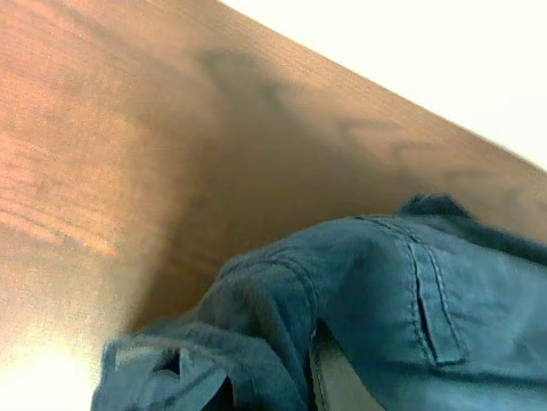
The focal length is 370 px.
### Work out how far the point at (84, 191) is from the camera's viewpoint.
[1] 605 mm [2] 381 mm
2

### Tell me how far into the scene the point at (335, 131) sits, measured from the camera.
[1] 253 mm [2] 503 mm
2

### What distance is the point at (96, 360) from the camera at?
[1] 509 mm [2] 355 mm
2

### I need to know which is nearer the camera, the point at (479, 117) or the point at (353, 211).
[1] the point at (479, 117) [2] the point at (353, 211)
2

